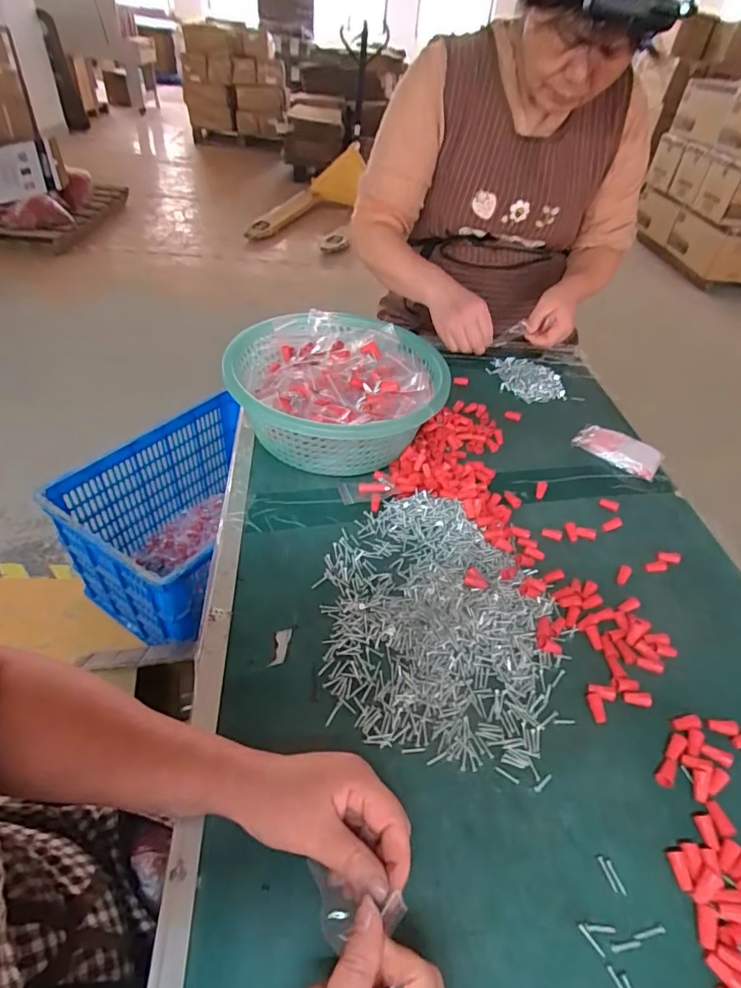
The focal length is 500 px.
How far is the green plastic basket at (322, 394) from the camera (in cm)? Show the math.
Edge pixels: (224, 385), (451, 385)
True size ~ 29.4 cm
Size in pixels = 451 - 224 = 227 px
Depth = focal length * true size / size in pixels = 500 * 29.4 / 227 = 64.8 cm
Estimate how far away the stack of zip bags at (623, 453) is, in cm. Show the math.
Edge pixels: (580, 430), (658, 469)
True size ~ 12.4 cm
Size in pixels = sqrt((658 - 580)**2 + (469 - 430)**2) = 87 px
Depth = focal length * true size / size in pixels = 500 * 12.4 / 87 = 71.3 cm
